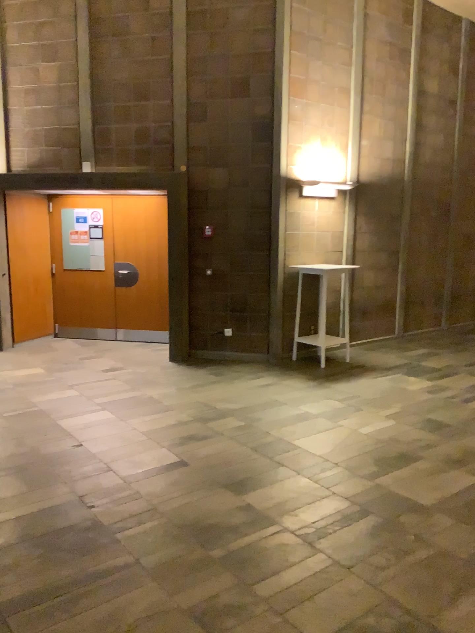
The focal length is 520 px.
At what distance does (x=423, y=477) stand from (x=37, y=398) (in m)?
3.37

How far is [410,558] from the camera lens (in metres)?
2.50

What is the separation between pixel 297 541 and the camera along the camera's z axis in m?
2.62

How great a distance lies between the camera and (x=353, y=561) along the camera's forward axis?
2.47 meters

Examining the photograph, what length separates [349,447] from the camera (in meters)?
3.78

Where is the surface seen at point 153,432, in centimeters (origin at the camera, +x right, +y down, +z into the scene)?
(-64, 94, 402)

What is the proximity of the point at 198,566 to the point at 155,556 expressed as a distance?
8.5 inches

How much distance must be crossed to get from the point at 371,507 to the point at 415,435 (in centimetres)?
123

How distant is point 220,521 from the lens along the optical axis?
9.14ft

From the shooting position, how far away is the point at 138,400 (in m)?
4.77

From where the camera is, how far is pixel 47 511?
285cm

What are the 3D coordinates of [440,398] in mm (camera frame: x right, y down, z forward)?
(1889, 821, 4859)

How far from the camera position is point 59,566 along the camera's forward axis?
94.4 inches

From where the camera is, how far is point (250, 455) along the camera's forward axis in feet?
12.0

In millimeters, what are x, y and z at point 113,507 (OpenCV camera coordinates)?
(-682, 1098, 2916)

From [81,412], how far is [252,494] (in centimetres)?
196
